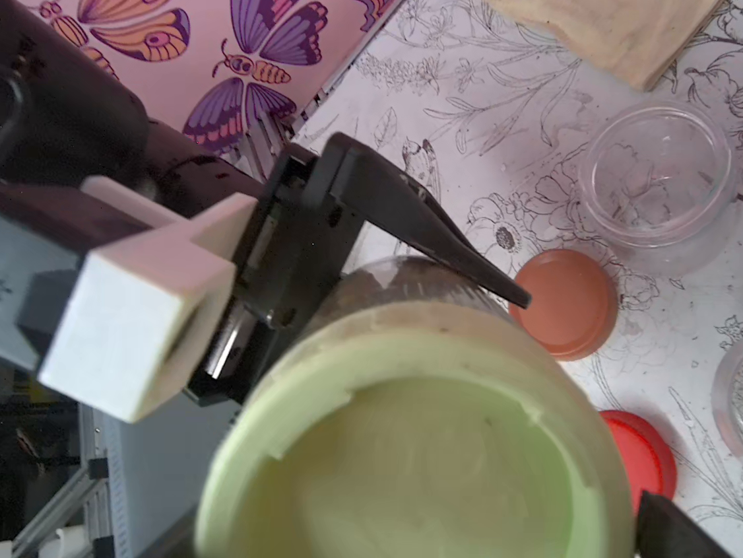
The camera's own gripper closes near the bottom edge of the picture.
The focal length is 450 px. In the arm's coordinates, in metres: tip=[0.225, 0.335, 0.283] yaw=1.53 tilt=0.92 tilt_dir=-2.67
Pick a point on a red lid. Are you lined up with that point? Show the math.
Red lid: at (639, 459)
Spot straight below the gripper: (430, 526)
Error right in the image ≈ 0.004 m
Error up in the image ≈ 0.000 m
Image right, in the arm's axes = (cos(yaw), sin(yaw)) = (cos(1.53), sin(1.53)) = (0.041, 0.999)
Image up, in the arm's axes = (-sin(yaw), cos(yaw)) = (-0.999, 0.041)
Move = error right × image right + error up × image up = 0.004 × (0.041, 0.999) + 0.000 × (-0.999, 0.041) = (0.000, 0.004) m
Goal = tip + move = (0.225, 0.335) + (0.000, 0.004) = (0.225, 0.339) m
Length of the move = √(0.000² + 0.004²) = 0.004 m
Lined up (within 0.02 m)? 0.004 < 0.02, so yes
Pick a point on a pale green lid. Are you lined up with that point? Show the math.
Pale green lid: at (416, 521)
Spot straight below the gripper: (430, 526)
Error right in the image ≈ 0.000 m
Error up in the image ≈ 0.002 m
Image right, in the arm's axes = (cos(yaw), sin(yaw)) = (cos(1.53), sin(1.53)) = (0.041, 0.999)
Image up, in the arm's axes = (-sin(yaw), cos(yaw)) = (-0.999, 0.041)
Move = error right × image right + error up × image up = 0.000 × (0.041, 0.999) + 0.002 × (-0.999, 0.041) = (-0.002, 0.000) m
Goal = tip + move = (0.225, 0.335) + (-0.002, 0.000) = (0.223, 0.335) m
Length of the move = √((-0.002)² + 0.000²) = 0.002 m
Lined up (within 0.02 m)? 0.002 < 0.02, so yes
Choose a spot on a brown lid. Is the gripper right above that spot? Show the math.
Brown lid: at (567, 301)
Spot straight below the gripper: (430, 526)
Error right in the image ≈ -0.036 m (as if seen from straight overhead; perspective puts the point's pixel right of the landing spot)
Error up in the image ≈ 0.106 m
Image right, in the arm's axes = (cos(yaw), sin(yaw)) = (cos(1.53), sin(1.53)) = (0.041, 0.999)
Image up, in the arm's axes = (-sin(yaw), cos(yaw)) = (-0.999, 0.041)
Move = error right × image right + error up × image up = -0.036 × (0.041, 0.999) + 0.106 × (-0.999, 0.041) = (-0.107, -0.032) m
Goal = tip + move = (0.225, 0.335) + (-0.107, -0.032) = (0.118, 0.303) m
Length of the move = √((-0.107)² + (-0.032)²) = 0.112 m
Lined up (within 0.02 m)? 0.112 ≥ 0.02, so no
